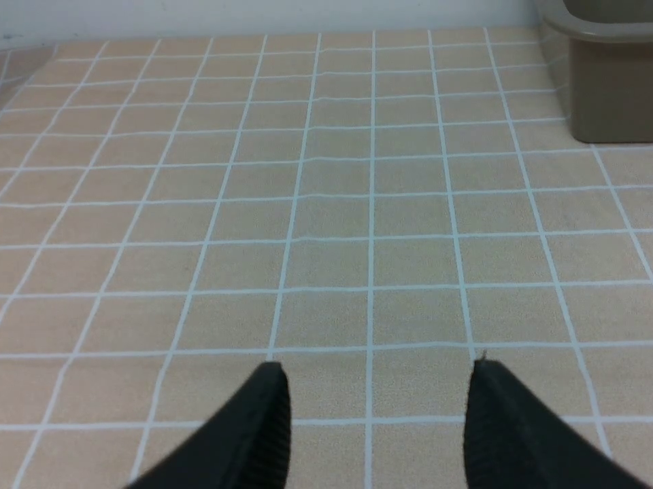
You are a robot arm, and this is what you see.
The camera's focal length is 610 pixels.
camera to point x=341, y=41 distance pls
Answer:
53.6 cm
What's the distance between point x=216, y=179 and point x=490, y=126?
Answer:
18.9 cm
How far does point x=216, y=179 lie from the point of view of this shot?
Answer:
40.1 cm
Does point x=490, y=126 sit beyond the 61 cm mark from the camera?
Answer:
no
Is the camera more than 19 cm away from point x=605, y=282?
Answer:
yes
